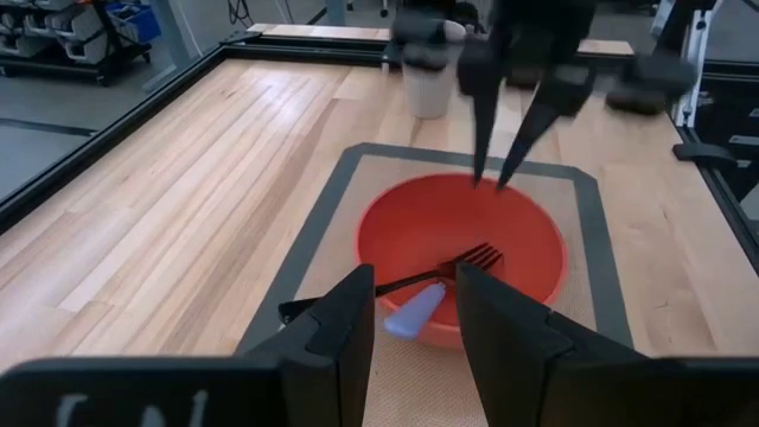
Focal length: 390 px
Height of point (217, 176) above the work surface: 0.0 cm.
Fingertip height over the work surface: 19.0 cm.
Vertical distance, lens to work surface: 28.1 cm.
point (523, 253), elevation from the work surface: 3.7 cm.
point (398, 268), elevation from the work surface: 1.9 cm.
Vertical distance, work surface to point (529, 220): 6.0 cm.
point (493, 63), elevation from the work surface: 17.9 cm.
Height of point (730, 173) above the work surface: 0.0 cm.
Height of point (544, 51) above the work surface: 18.5 cm.
